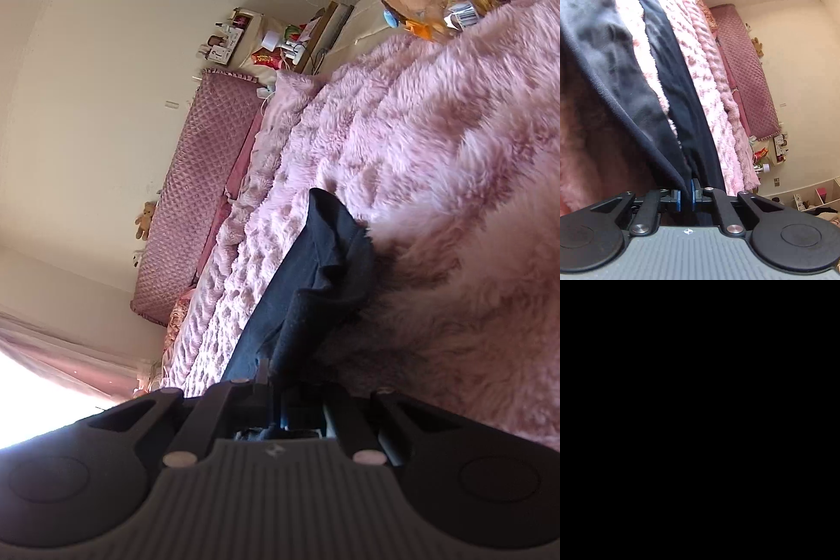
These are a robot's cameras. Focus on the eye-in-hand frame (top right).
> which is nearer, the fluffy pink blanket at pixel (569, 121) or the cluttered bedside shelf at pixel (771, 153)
fluffy pink blanket
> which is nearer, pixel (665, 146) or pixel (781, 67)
pixel (665, 146)
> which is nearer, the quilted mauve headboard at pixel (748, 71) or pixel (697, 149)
pixel (697, 149)
